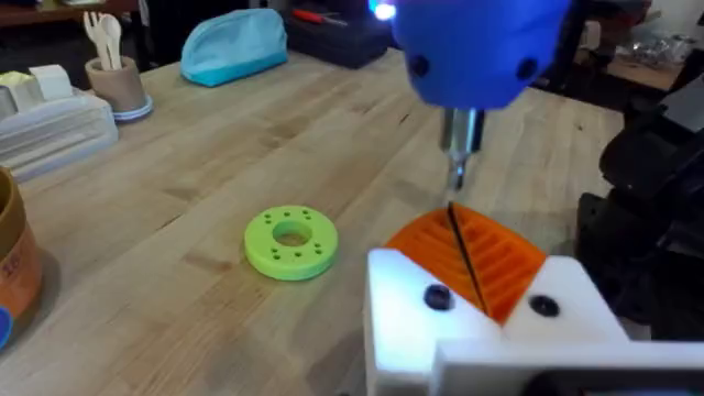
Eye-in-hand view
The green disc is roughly 86 millimeters across.
